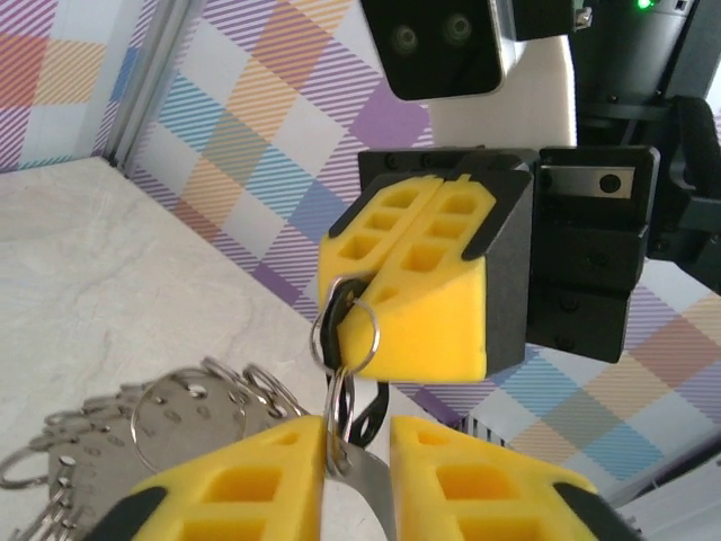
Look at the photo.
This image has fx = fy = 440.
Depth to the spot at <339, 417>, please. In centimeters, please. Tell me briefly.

It's 10.5 centimeters away.

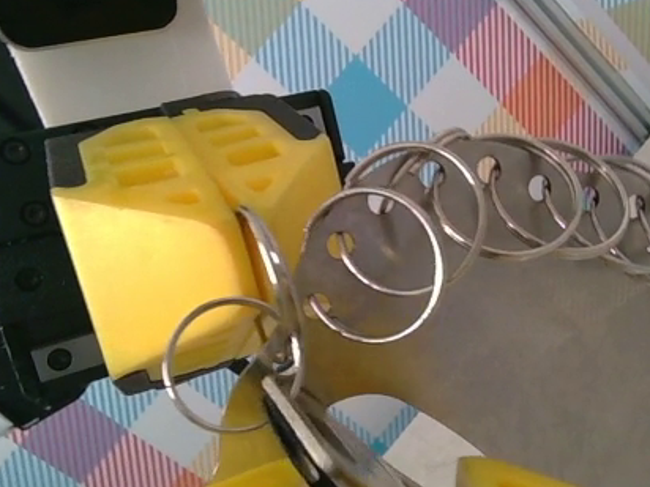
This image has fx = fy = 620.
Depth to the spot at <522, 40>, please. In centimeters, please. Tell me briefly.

It's 77.7 centimeters away.

